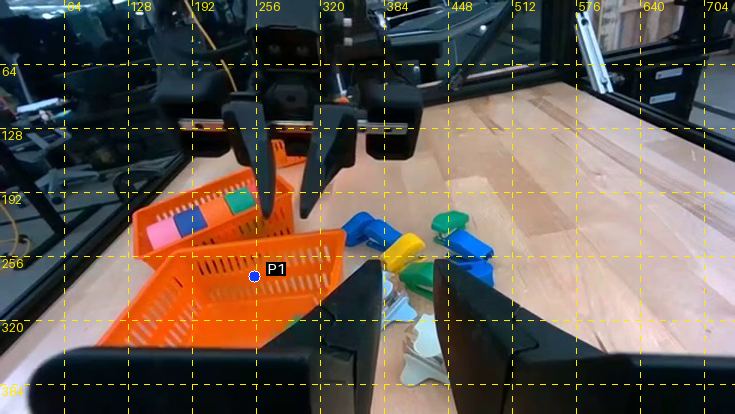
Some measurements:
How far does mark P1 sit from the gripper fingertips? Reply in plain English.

The separation between the fingertips and mark P1 measures 0.24 meters.

